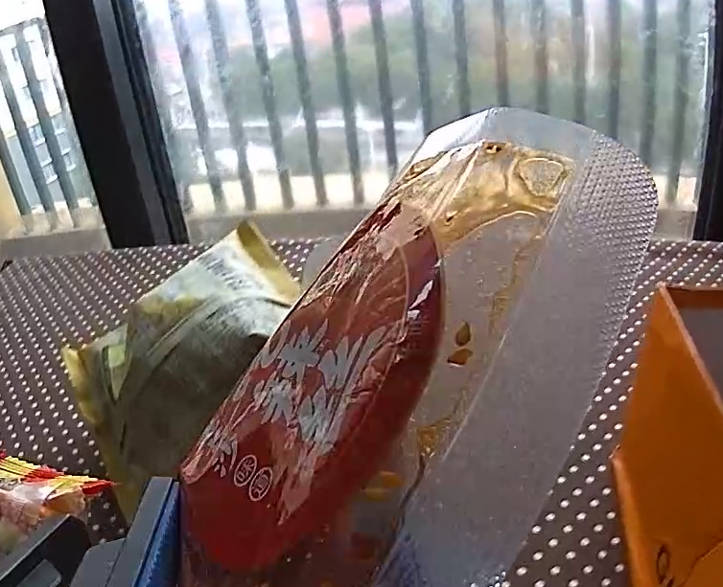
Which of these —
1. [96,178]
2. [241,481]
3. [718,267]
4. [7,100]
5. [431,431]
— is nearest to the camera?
[431,431]

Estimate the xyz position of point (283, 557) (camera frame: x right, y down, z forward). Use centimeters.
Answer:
(-1.1, 4.0, 8.4)

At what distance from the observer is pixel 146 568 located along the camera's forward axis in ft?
0.275

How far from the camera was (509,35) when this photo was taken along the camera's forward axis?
61.7 centimetres

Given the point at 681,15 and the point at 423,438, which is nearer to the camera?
the point at 423,438

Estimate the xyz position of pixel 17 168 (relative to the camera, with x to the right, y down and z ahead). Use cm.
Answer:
(-143.1, -56.9, 219.0)

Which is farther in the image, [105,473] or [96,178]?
[96,178]

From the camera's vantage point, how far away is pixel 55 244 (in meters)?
2.234

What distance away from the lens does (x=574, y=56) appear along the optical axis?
61.9 centimetres

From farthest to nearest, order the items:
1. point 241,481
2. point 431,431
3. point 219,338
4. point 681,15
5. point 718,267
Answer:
point 681,15 > point 718,267 > point 219,338 > point 241,481 > point 431,431

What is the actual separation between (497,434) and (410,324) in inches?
0.85

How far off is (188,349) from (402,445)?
230 millimetres

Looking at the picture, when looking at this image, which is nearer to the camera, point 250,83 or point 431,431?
point 431,431

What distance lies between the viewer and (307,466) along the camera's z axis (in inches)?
3.52

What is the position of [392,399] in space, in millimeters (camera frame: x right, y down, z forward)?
(5, 15, 84)

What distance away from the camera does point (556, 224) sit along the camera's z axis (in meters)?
0.085

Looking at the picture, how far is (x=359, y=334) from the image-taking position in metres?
0.096

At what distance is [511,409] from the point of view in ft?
0.249

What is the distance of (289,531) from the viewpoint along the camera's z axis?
0.281 feet

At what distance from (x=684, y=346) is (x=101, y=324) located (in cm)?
41.8

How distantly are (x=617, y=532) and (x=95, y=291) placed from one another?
0.458 metres

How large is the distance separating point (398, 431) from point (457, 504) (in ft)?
0.045

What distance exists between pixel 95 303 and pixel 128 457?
24.4 centimetres
